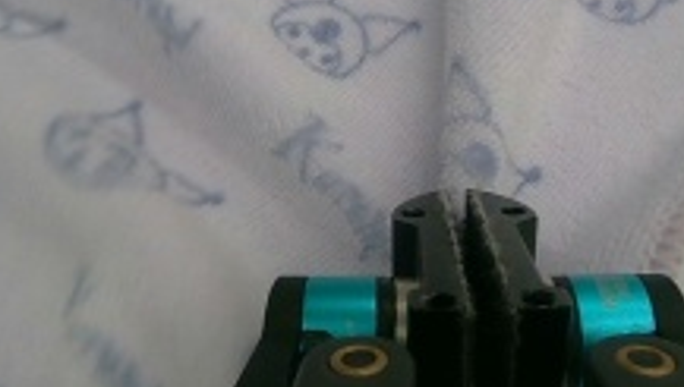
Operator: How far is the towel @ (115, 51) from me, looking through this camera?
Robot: 133 mm.
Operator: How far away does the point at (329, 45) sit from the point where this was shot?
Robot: 127 mm.
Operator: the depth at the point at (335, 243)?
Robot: 105 mm.
